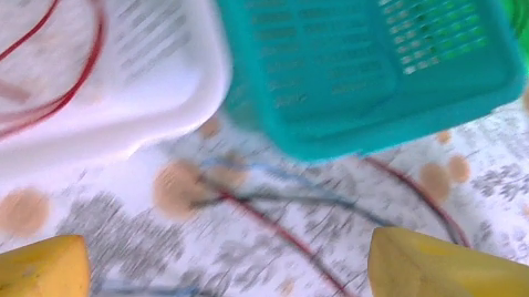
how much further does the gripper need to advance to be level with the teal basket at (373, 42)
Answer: That'd be 34.2 cm.
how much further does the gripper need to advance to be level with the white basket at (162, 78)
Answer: That'd be 17.3 cm.
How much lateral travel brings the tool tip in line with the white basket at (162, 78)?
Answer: 3.8 cm left, more or less.
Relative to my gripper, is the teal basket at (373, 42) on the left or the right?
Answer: Right, that's it.
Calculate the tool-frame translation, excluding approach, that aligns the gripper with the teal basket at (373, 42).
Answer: Shift 15.0 cm right and 6.8 cm down.
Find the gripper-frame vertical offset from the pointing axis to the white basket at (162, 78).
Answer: Go 3.3 cm down.
